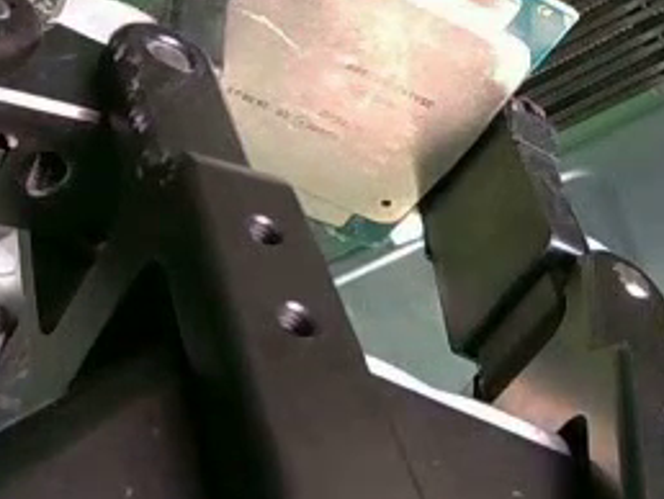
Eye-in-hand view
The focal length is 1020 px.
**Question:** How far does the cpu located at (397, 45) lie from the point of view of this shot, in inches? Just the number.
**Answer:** 5.6

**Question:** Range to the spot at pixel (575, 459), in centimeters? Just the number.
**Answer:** 9.6

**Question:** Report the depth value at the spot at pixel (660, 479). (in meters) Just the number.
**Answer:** 0.088

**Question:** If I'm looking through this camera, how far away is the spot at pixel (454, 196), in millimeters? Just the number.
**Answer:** 154

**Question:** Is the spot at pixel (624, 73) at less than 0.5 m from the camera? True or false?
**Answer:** true

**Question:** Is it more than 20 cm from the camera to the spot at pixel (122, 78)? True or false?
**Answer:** false

